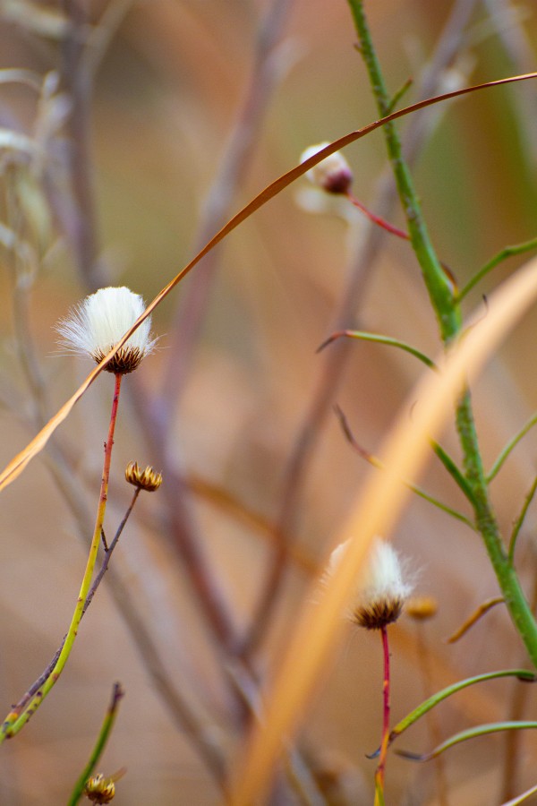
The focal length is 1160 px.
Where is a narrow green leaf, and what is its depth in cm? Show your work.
Location: (380, 341)
Opposite edges: (332, 333), (435, 364)
Apparent size = sqrt((435 - 332)**2 + (364 - 333)**2) = 108 px
Actual size ~ 1.4 cm
Depth = focal length * actual size / apparent size = 1160 * 1.4 / 108 = 15.0 cm
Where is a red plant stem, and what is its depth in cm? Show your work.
Location: (384, 712)
Opposite edges: (380, 789), (386, 628)
Apparent size = sqrt((386 - 380)**2 + (789 - 628)**2) = 161 px
Actual size ~ 1.9 cm
Depth = focal length * actual size / apparent size = 1160 * 1.9 / 161 = 13.7 cm
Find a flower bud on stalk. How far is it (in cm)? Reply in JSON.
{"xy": [328, 170], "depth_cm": 17.9}
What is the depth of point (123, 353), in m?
0.144
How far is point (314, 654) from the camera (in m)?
0.125
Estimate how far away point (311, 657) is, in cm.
12.5
